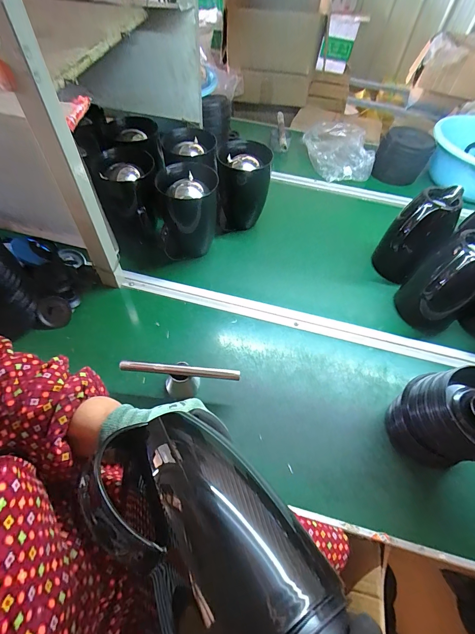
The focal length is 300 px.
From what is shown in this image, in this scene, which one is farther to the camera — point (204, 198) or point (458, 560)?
point (204, 198)

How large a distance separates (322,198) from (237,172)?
1.336ft

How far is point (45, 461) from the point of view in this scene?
0.30m

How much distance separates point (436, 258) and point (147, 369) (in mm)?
594

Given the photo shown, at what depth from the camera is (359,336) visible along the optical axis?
64.6 cm

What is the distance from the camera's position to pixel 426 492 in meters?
0.48

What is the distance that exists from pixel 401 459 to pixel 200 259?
1.911 ft

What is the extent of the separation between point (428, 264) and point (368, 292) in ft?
0.44

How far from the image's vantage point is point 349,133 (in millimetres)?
1062

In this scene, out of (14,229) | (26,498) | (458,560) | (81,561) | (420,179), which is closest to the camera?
(26,498)

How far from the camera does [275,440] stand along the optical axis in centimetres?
51.5

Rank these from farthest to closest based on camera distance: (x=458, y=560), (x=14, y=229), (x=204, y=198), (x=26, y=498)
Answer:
(x=14, y=229)
(x=204, y=198)
(x=458, y=560)
(x=26, y=498)

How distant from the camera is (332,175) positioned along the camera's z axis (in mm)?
984

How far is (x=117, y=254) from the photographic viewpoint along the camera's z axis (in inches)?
25.11

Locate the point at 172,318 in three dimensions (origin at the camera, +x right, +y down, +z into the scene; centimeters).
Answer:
(-14.0, 0.4, 64.6)

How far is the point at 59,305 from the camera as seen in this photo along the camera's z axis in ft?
2.01

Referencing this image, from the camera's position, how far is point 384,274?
29.76 inches

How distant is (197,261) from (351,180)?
0.61 meters

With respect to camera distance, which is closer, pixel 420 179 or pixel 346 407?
pixel 346 407

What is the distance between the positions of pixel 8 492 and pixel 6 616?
2.74 inches

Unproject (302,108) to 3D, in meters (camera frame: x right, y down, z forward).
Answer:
(0.336, -1.081, 1.567)

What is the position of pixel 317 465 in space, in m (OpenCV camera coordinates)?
(0.131, 0.244, 0.497)

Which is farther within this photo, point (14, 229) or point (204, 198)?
point (14, 229)
